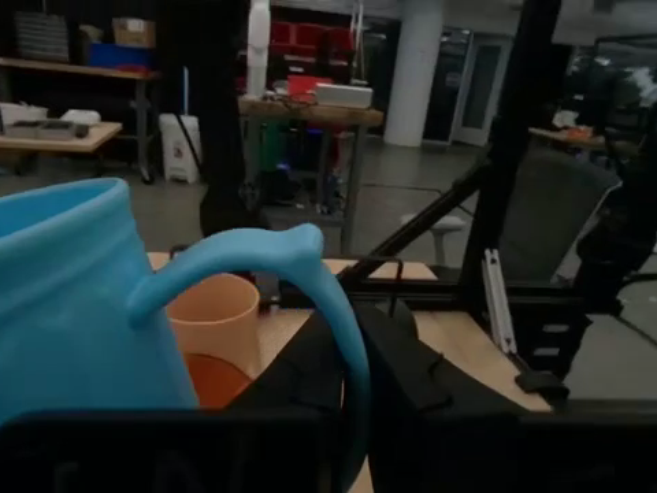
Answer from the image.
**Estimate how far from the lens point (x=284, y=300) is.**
approximately 25.8 in

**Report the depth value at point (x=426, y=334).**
approximately 25.2 in

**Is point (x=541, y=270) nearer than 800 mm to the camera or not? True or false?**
false

